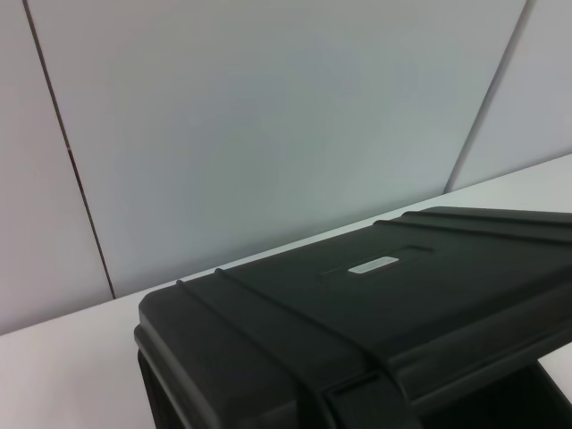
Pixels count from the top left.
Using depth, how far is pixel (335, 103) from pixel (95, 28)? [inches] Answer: 8.2 in
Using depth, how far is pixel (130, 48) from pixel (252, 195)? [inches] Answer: 7.5 in
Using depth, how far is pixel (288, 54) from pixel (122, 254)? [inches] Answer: 9.0 in
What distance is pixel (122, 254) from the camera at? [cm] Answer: 49.4 cm
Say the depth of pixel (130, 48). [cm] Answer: 35.7 cm
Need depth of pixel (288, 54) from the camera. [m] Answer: 0.416 m
